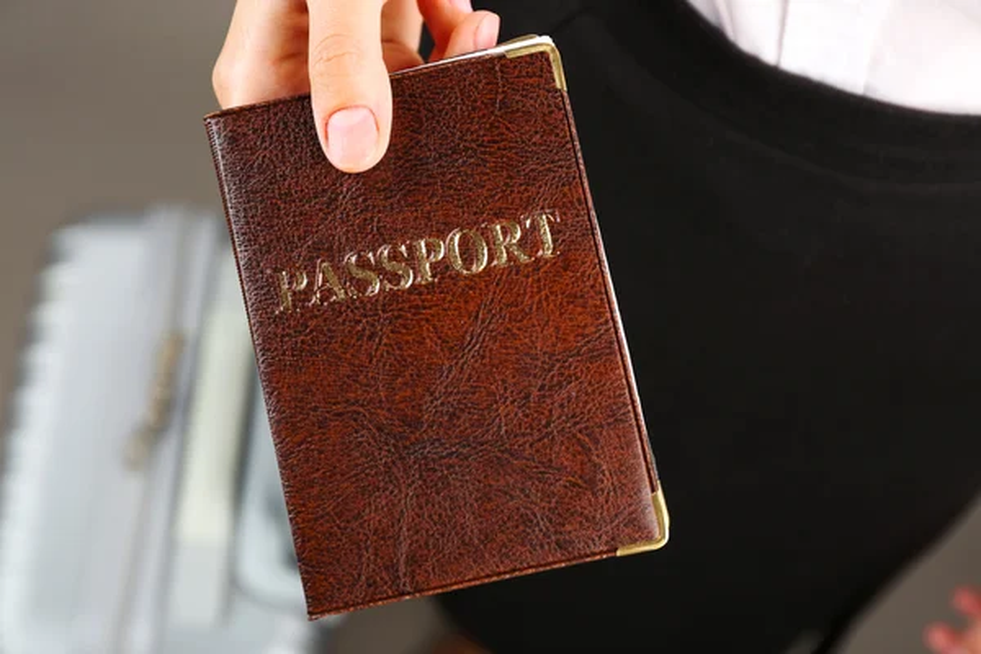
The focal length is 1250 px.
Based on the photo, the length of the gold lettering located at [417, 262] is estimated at 0.075m.
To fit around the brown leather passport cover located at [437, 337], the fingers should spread 0.094m.
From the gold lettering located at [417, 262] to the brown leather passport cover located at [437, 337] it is 0.020m.
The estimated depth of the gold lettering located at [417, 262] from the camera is 0.325m.
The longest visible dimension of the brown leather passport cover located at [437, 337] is 0.133m.
